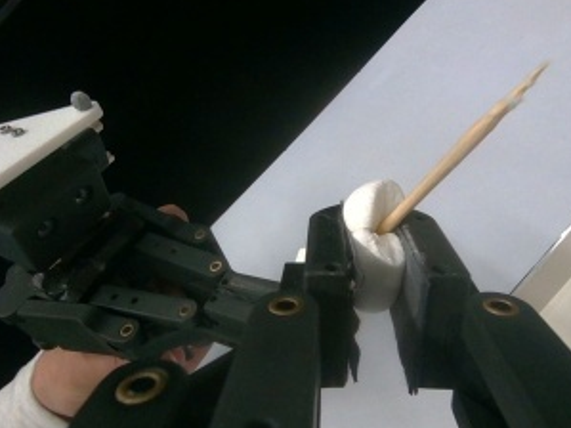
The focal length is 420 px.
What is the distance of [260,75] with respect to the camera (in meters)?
0.665

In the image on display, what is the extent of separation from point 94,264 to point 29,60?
0.569 m

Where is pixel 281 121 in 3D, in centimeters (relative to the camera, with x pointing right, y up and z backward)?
(-0.5, 15.6, -70.7)

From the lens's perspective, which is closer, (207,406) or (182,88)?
(207,406)

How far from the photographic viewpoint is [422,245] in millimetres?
86

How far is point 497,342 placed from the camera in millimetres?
59

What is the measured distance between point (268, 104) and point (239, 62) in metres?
0.078

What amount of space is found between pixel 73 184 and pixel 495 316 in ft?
0.517

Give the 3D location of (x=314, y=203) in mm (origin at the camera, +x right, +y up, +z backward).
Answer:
(27, 10, -381)

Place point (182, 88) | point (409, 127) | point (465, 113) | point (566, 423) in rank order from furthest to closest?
1. point (182, 88)
2. point (409, 127)
3. point (465, 113)
4. point (566, 423)

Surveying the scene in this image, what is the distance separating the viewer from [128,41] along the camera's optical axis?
616mm

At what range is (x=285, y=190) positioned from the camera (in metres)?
0.430

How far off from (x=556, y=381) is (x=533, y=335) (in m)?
0.010

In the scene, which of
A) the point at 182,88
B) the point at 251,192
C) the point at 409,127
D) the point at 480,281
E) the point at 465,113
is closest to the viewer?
the point at 480,281

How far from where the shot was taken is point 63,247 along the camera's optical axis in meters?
0.177

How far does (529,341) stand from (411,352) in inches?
1.12

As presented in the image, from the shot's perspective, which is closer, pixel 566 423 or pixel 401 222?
pixel 566 423

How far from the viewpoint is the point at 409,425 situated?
0.205 meters

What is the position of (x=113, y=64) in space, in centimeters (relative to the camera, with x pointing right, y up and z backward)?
(-24.6, 21.7, -62.9)

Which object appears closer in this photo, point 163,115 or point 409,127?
point 409,127

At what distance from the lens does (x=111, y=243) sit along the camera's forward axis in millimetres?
184

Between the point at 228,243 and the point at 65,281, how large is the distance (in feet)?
0.903

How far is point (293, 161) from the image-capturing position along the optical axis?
0.455m
